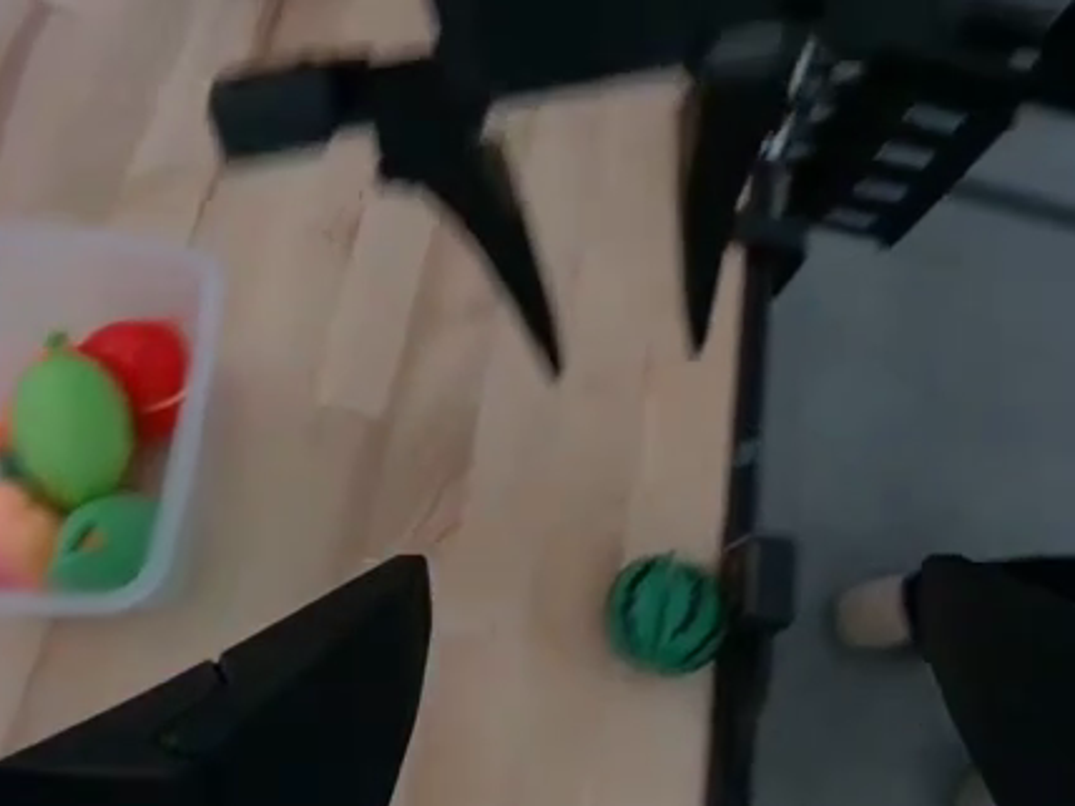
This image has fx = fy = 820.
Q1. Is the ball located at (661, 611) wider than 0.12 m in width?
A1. Nope

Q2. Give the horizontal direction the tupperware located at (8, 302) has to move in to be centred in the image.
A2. Right

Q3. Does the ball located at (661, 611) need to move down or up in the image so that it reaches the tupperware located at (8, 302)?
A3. Up

